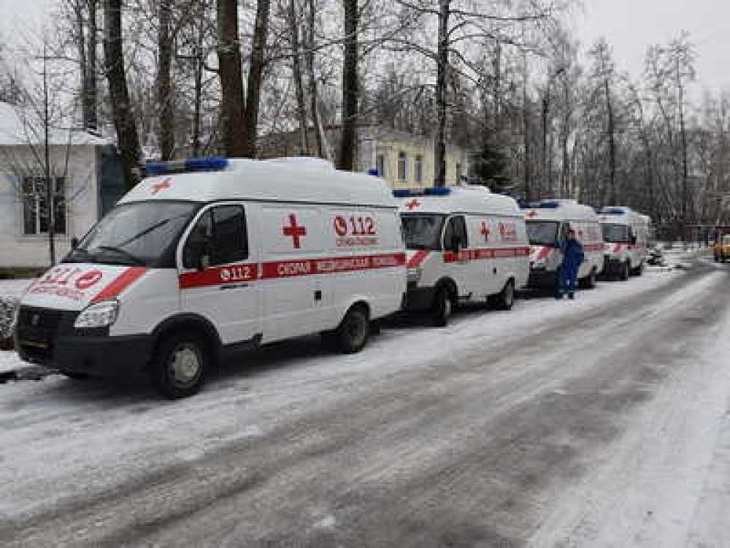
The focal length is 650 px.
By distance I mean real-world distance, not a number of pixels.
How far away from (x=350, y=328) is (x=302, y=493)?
5009mm

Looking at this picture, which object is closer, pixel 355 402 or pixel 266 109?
pixel 355 402

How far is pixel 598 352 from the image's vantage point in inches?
381

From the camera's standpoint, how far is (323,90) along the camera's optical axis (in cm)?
2450

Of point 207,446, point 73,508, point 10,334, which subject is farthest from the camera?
point 10,334

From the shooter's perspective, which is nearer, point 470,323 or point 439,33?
point 470,323

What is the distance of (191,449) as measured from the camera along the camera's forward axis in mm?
5391

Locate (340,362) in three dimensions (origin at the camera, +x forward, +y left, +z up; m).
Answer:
(8.90, 0.33, -1.20)

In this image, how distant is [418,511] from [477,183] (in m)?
29.9

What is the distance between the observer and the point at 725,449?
18.2 ft

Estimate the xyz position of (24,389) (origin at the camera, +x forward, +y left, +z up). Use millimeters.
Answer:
(7227, 3769, -1272)

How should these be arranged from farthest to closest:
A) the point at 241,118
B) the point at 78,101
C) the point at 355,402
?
1. the point at 78,101
2. the point at 241,118
3. the point at 355,402

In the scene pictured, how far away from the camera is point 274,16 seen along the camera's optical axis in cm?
1845

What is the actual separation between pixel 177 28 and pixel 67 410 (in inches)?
380

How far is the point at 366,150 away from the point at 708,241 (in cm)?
4390

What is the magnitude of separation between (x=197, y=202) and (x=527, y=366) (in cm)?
471

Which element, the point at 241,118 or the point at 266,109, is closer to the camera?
the point at 241,118

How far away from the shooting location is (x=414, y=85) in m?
19.4

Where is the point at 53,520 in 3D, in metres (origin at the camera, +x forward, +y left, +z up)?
(4.10, 1.96, -1.55)

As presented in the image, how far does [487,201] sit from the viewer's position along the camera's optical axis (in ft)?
45.0

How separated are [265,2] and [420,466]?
38.1 feet

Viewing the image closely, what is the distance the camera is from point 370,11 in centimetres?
1825

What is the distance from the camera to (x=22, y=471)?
16.0ft
